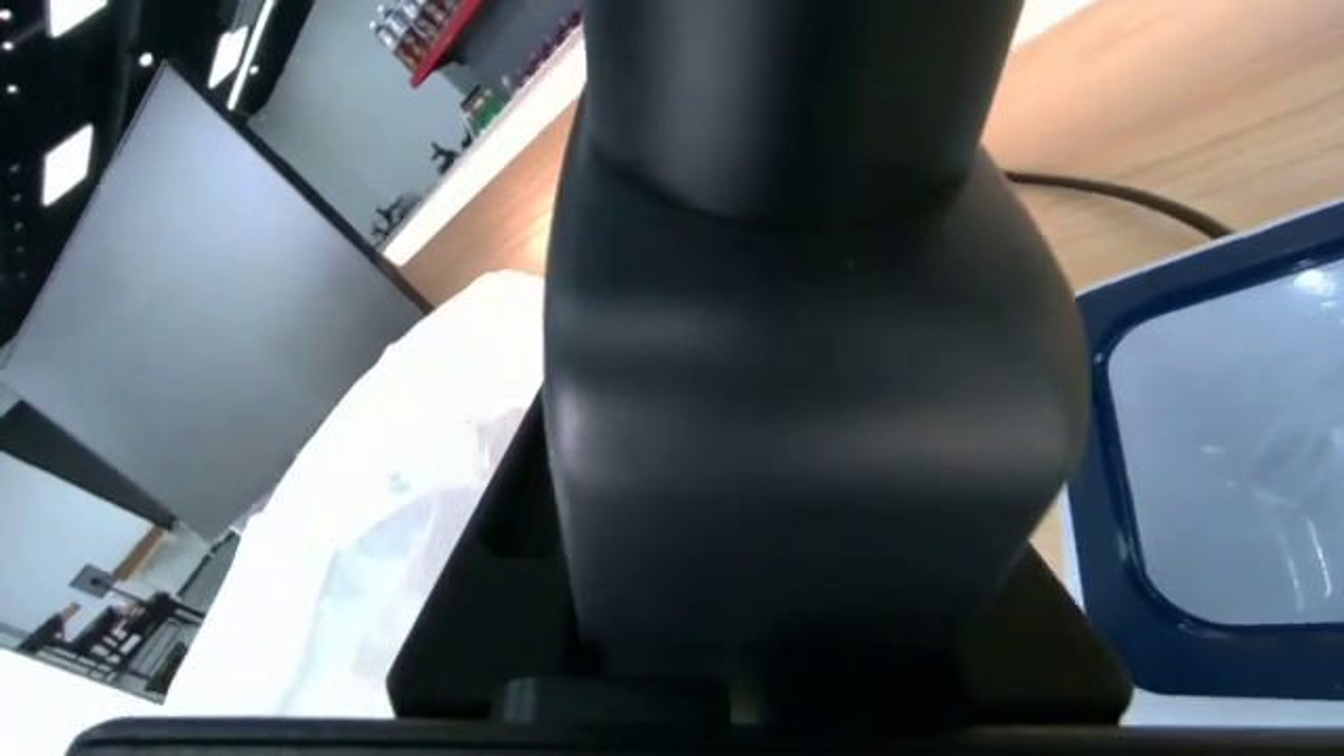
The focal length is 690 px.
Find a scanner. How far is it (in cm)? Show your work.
Position in the image: (1240, 463)
Edges: (1205, 248), (1205, 694)
Size in the image = 694 − 248 = 446 px
Actual size ≈ 9.7 cm
Depth = focal length × actual size / size in the image = 690 × 9.7 / 446 = 15.0 cm
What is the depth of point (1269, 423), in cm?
14.0
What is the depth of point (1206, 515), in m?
0.140
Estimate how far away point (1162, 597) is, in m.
0.138
